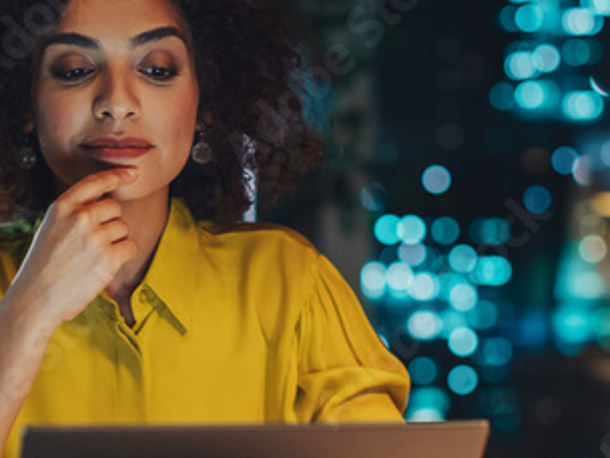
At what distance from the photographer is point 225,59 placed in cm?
212

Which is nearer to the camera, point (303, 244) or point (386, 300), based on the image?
point (303, 244)

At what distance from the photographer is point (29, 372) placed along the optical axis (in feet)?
4.89

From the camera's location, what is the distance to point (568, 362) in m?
4.81

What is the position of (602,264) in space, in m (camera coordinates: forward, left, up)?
(4.87, -0.88, -0.11)

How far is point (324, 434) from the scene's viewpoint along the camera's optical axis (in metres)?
1.13

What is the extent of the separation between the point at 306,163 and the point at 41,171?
397 millimetres

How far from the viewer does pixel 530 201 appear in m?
4.86

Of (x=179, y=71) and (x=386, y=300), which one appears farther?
(x=386, y=300)

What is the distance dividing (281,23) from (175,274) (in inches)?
20.0

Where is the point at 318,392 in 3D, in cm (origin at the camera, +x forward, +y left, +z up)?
(187, -1, -19)

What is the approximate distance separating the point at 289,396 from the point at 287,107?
486 mm

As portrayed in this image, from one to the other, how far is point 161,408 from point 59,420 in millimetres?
114

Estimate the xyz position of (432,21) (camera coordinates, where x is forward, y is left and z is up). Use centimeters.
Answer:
(469, -36, 59)

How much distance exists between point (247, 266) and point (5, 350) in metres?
0.47

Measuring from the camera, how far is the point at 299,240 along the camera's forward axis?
6.53ft

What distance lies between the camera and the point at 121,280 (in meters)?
1.83

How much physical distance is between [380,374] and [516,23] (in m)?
3.14

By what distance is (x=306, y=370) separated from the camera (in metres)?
1.90

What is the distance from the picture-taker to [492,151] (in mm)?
4795
